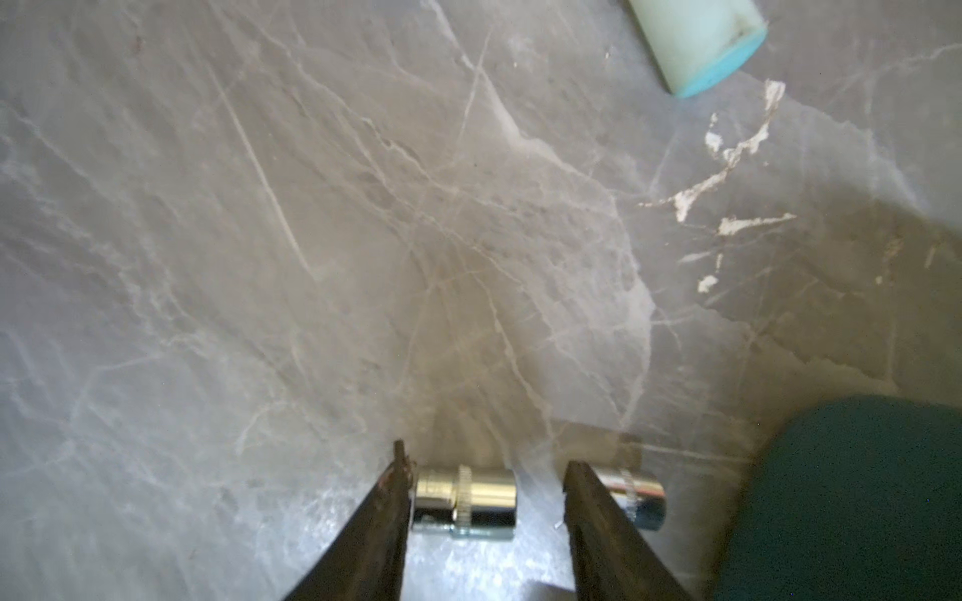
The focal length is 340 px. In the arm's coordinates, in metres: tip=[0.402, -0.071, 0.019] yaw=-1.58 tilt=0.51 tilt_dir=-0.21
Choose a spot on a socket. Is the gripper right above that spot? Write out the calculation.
Socket: pixel (465, 501)
Spot straight below the gripper: (480, 469)
Offset right in the picture ~ -0.005 m
Offset up in the picture ~ -0.006 m
Picture right, in the arm's axes = (cos(yaw), sin(yaw)) = (cos(-1.58), sin(-1.58)) = (-0.009, -1.000)
Picture up, in the arm's axes = (-sin(yaw), cos(yaw)) = (1.000, -0.009)
Move = offset right * picture right + offset up * picture up = -0.005 * (-0.009, -1.000) + (-0.006) * (1.000, -0.009) = (-0.006, 0.005) m
Target = tip + move = (0.402, -0.071) + (-0.006, 0.005) = (0.396, -0.066) m
Distance to move = sqrt((-0.006)**2 + 0.005**2) = 0.008 m
Lined up (within 0.02 m)? 0.008 < 0.02, so yes
